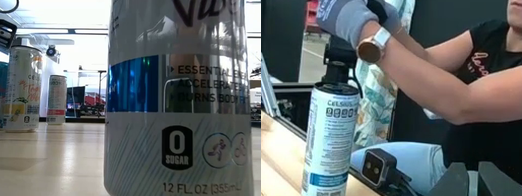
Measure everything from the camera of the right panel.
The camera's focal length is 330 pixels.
A string stretched from point (313,173) to point (331,71) would measure 131 mm.
A string stretched from point (371,169) to point (353,114) would measure 121 mm.
A string stretched from point (268,143) to point (368,154) would measure 194 mm.
Of point (313,173) and point (371,169), nearest the camera position is point (313,173).
Along the depth axis, point (368,154) lies beyond point (353,114) by 89 mm.
From the viewpoint of this photo, point (331,71) is 442 mm away.
